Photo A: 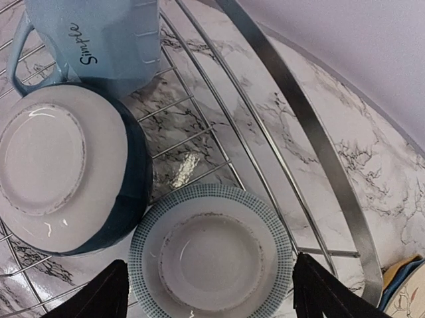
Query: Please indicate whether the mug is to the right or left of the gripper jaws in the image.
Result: Left.
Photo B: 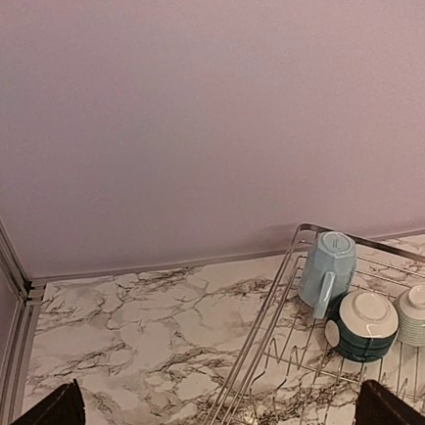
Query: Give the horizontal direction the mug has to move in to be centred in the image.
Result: Left.
